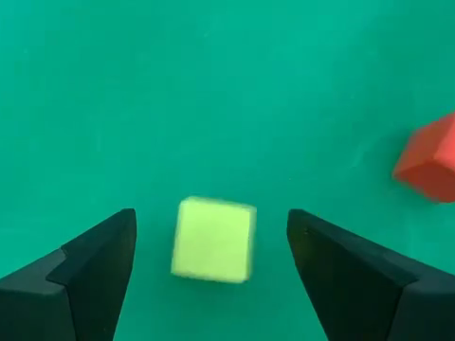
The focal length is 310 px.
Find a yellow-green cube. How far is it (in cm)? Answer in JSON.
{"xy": [211, 240], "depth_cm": 12.5}
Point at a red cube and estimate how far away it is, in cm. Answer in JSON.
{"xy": [445, 155], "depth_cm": 13.2}
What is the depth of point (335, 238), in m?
0.080
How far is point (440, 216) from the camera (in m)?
0.159
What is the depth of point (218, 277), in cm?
12.3
